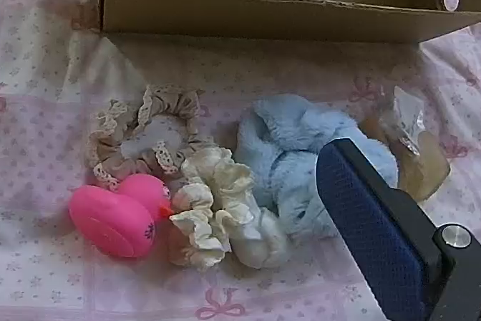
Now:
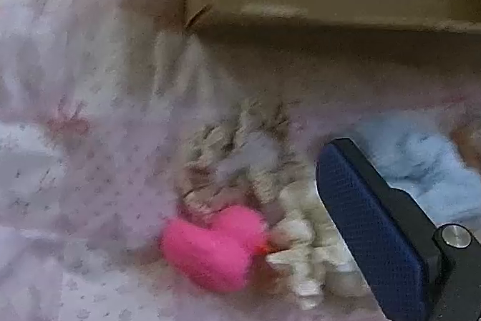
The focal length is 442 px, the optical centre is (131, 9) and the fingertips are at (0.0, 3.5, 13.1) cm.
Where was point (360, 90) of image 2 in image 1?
[264, 82]
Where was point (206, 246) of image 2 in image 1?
[109, 202]
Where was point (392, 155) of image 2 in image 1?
[291, 128]
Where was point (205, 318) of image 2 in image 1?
[115, 286]
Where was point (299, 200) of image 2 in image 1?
[200, 168]
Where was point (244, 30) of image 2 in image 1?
[152, 31]
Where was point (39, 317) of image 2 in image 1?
out of view
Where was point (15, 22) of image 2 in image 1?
out of view
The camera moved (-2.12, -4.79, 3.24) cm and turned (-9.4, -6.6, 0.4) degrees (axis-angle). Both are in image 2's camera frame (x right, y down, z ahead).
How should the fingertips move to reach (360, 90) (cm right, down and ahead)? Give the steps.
In image 1: (264, 82)
Lens distortion: too large to triangulate
Depth ≈ 24.5 cm
Right of the camera ≈ 14.2 cm
Down from the camera ≈ 5.0 cm
Offset = (right, down, depth) - fingertips = (14.2, 5.0, 24.5) - (0.0, 3.5, 13.1) = (14.2, 1.5, 11.4) cm
Between the fingers? no
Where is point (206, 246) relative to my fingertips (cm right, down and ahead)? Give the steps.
In image 1: (109, 202)
Lens distortion: too large to triangulate
Depth ≈ 17.7 cm
Right of the camera ≈ 3.4 cm
Down from the camera ≈ 10.7 cm
Offset = (right, down, depth) - fingertips = (3.4, 10.7, 17.7) - (0.0, 3.5, 13.1) = (3.4, 7.2, 4.6) cm
Between the fingers? no
